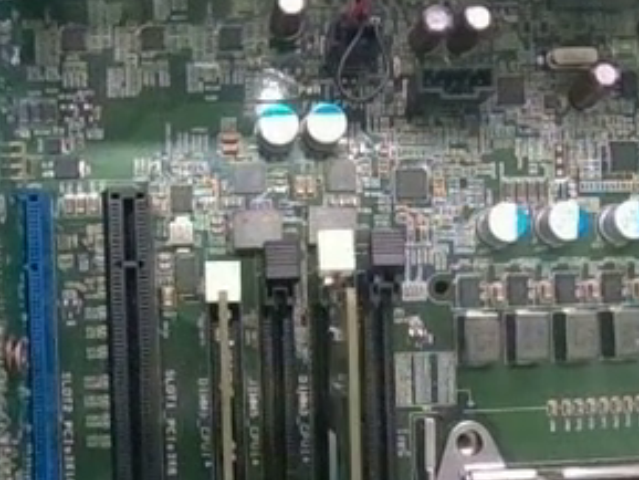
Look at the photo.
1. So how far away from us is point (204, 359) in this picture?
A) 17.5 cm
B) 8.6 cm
A
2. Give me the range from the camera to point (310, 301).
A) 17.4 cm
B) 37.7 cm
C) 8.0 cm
A
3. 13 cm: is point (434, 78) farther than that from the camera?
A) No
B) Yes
B
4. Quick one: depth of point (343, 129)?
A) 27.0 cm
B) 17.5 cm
B
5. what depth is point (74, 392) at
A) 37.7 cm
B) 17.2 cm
B
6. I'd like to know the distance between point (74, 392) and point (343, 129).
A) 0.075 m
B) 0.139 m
A
